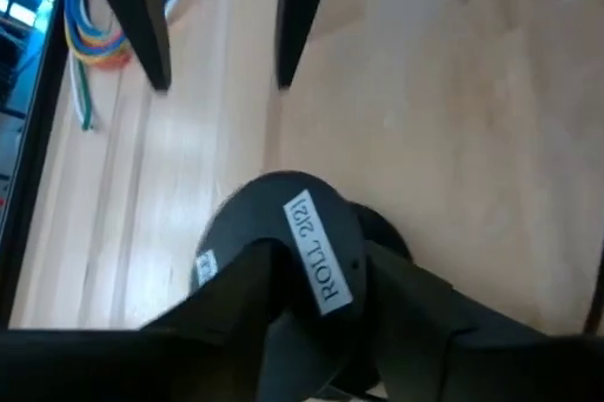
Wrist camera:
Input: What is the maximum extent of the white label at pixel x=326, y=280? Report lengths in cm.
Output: 3.3 cm.
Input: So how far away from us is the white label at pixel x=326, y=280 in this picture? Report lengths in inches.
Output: 3.8 in.
